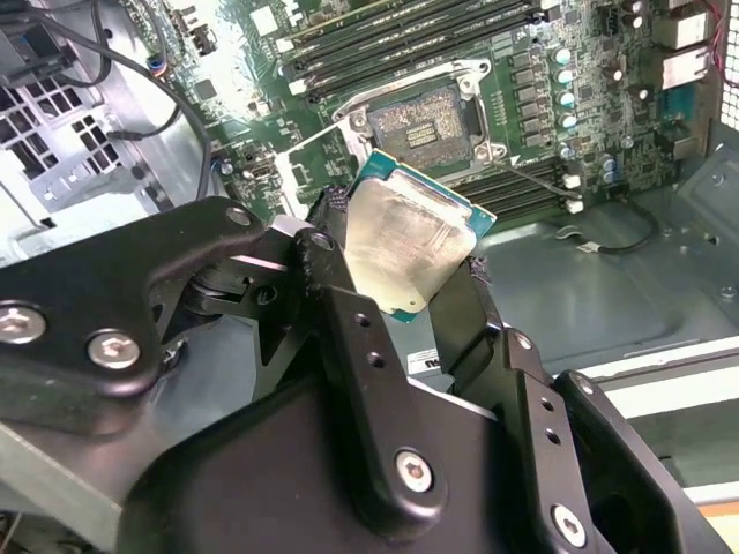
Along the viewing direction, how far away is the cpu at [410, 247], in metres?
=> Around 0.146 metres
From where this photo was taken, how far away is the spot at pixel [23, 216], in metres?
=> Around 0.253 metres
The spot at pixel [19, 196] nearer to the lens than the spot at pixel [155, 97]?
=> Yes
What's the distance from my viewpoint to the spot at pixel [313, 427], in metres?
=> Around 0.069 metres
Camera-wise, the spot at pixel [655, 197] or the spot at pixel [423, 239], which is closer?
=> The spot at pixel [423, 239]
Does the spot at pixel [370, 221] sit beyond the 0.06 metres mark from the camera?
=> Yes
How long would a straight line from the spot at pixel [655, 197] to the cpu at [410, 247] be, in metres?
=> Around 0.252 metres
